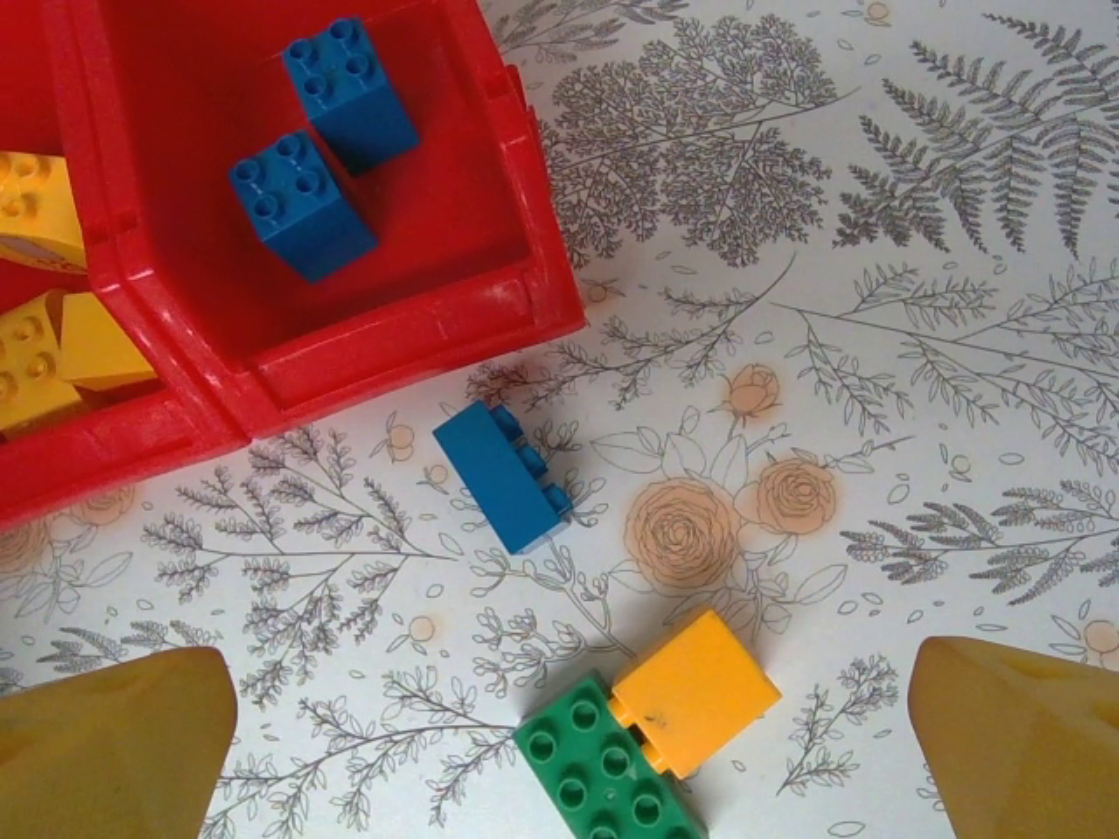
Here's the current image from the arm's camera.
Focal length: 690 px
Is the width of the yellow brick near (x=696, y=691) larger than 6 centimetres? No.
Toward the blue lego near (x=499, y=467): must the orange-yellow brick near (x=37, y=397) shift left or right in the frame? Right.
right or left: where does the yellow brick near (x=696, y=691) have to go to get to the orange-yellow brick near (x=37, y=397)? Left.
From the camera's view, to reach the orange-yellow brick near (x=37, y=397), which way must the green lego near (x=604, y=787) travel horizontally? Left.
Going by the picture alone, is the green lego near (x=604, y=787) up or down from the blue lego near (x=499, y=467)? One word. Down.
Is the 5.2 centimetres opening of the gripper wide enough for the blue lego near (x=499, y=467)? Yes.
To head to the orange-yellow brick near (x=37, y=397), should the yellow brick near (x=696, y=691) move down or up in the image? Up.
